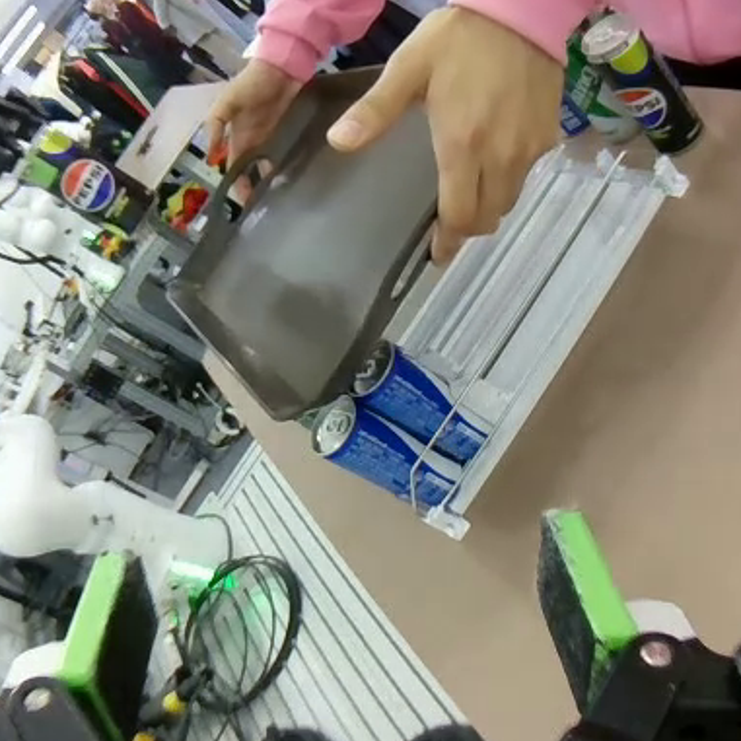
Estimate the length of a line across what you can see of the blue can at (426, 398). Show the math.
Actual span ~ 4.8 cm
Edge pixels: (406, 430), (439, 380)
Span in the image = sqrt((439 - 406)**2 + (430 - 380)**2) = 60 px
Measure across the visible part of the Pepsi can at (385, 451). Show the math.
Actual span ~ 4.6 cm
Edge pixels: (369, 478), (398, 430)
Span in the image = sqrt((398 - 369)**2 + (478 - 430)**2) = 56 px
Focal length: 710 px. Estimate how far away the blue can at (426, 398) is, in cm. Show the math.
Distance from the camera = focal length * actual span / span in the image = 710 * 4.8 / 60 = 56.8 cm
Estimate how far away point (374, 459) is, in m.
0.546
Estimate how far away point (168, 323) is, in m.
2.757
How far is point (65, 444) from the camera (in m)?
3.307
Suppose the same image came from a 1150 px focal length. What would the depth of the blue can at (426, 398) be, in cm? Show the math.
Distance from the camera = focal length * actual span / span in the image = 1150 * 4.8 / 60 = 92.0 cm
